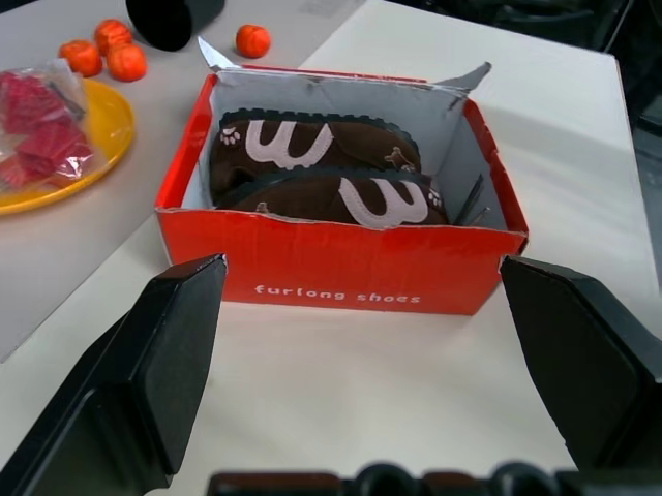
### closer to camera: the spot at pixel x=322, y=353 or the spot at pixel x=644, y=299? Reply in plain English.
Pretty sure it's the spot at pixel x=322, y=353.

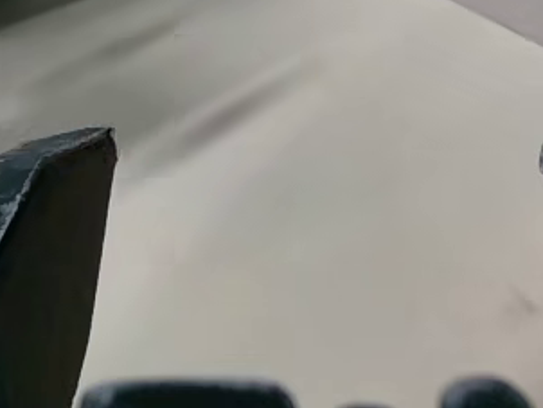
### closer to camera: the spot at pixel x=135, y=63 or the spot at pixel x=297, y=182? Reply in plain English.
Pretty sure it's the spot at pixel x=297, y=182.

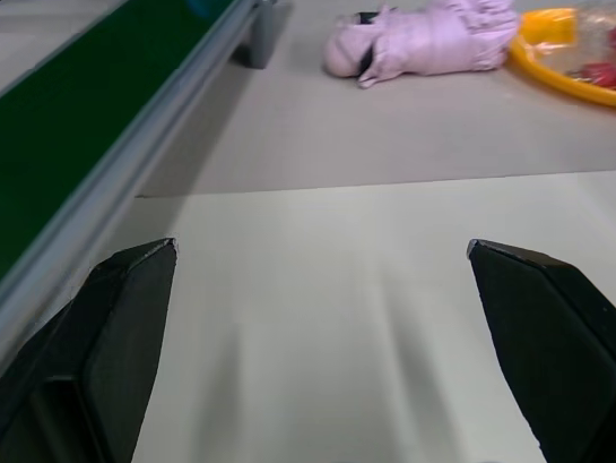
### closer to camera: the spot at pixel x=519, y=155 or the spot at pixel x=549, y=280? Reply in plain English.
Pretty sure it's the spot at pixel x=549, y=280.

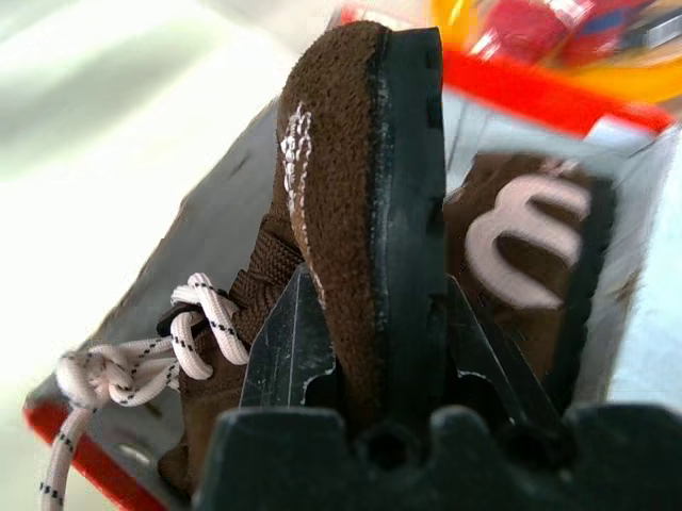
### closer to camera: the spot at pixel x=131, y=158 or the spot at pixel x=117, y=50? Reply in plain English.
Pretty sure it's the spot at pixel x=131, y=158.

